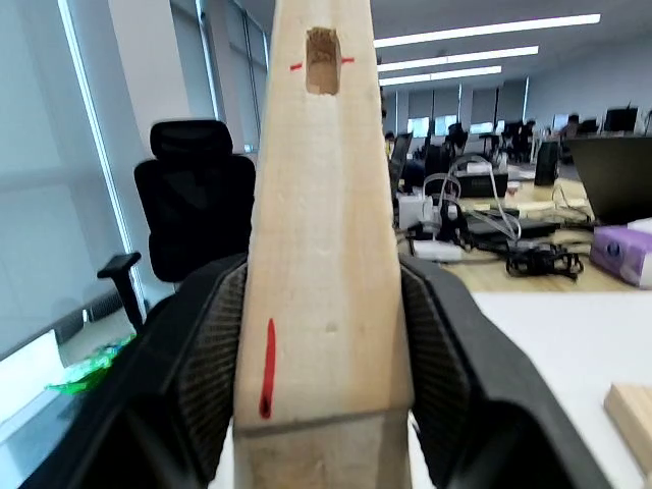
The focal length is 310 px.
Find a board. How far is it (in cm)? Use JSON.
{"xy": [324, 394], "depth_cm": 6.7}
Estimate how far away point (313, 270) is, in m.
0.08
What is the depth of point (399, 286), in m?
0.08
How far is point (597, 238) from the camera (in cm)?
56.4
